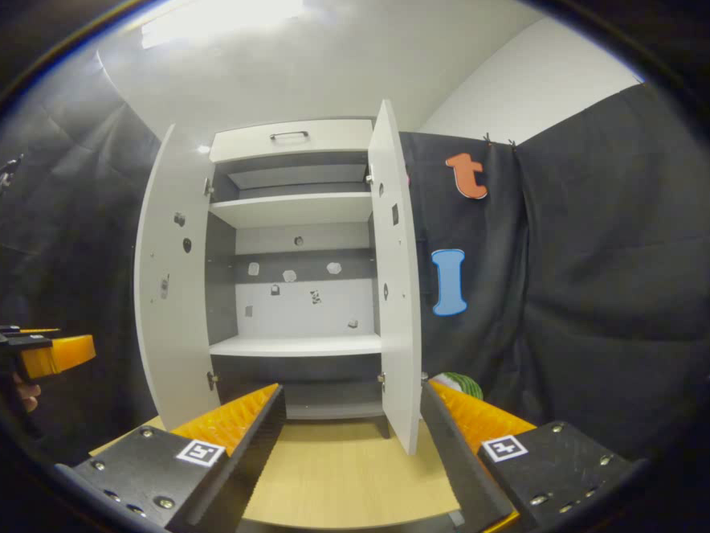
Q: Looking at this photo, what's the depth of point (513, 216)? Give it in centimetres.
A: It's about 101.6 centimetres away.
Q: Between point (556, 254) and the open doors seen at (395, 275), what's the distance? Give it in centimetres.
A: About 89.5 centimetres.
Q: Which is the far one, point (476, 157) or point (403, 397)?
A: Point (476, 157), it's more distant.
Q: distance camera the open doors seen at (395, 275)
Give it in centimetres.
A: 47.4 centimetres.
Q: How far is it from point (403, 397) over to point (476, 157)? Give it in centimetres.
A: Straight line: 122.7 centimetres.
